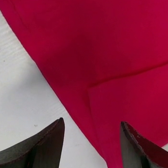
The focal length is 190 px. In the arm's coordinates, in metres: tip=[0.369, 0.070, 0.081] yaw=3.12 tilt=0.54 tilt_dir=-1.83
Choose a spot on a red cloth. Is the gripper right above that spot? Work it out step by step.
Red cloth: at (148, 43)
Going straight down, the gripper lands at: (86, 96)
Error right in the image ~ 0.070 m
Error up in the image ~ 0.059 m
Image right, in the arm's axes = (cos(yaw), sin(yaw)) = (cos(3.12), sin(3.12)) = (-1.000, 0.022)
Image up, in the arm's axes = (-sin(yaw), cos(yaw)) = (-0.022, -1.000)
Move = error right * image right + error up * image up = 0.070 * (-1.000, 0.022) + 0.059 * (-0.022, -1.000) = (-0.071, -0.057) m
Goal = tip + move = (0.369, 0.070) + (-0.071, -0.057) = (0.298, 0.013) m
Distance to move = sqrt((-0.071)**2 + (-0.057)**2) = 0.091 m
Lined up (within 0.02 m)? 0.091 >= 0.02, so no
